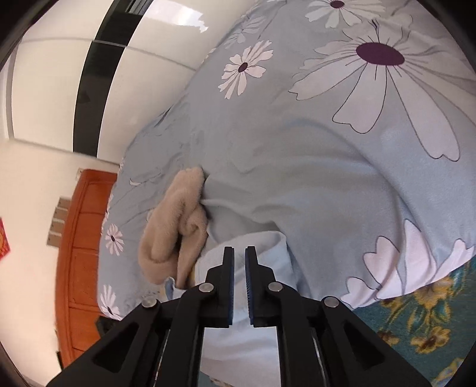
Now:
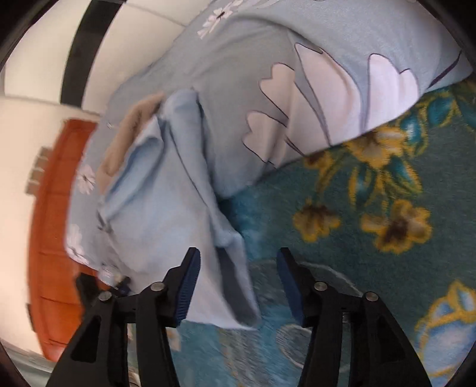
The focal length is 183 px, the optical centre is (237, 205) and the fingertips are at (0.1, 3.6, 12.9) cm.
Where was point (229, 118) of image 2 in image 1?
[329, 278]
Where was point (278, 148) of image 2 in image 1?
[367, 301]
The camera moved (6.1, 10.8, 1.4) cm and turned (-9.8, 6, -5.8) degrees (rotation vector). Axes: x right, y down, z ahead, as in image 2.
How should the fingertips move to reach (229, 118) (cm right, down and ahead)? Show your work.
Match in image 1: (329, 278)
Lens distortion: too large to triangulate
Estimated depth ≈ 12.7 cm
Right of the camera ≈ -0.6 cm
Down from the camera ≈ -6.6 cm
Offset = (right, down, depth) − fingertips = (-0.6, -6.6, 12.7) − (0.1, 3.6, 12.9) = (-0.7, -10.2, -0.2) cm
Between the fingers? no
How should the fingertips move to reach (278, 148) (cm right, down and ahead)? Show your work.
Match in image 1: (367, 301)
Lens distortion: too large to triangulate
Estimated depth ≈ 11.7 cm
Right of the camera ≈ 2.7 cm
Down from the camera ≈ -3.8 cm
Offset = (right, down, depth) − fingertips = (2.7, -3.8, 11.7) − (0.1, 3.6, 12.9) = (2.6, -7.4, -1.2) cm
Between the fingers? no
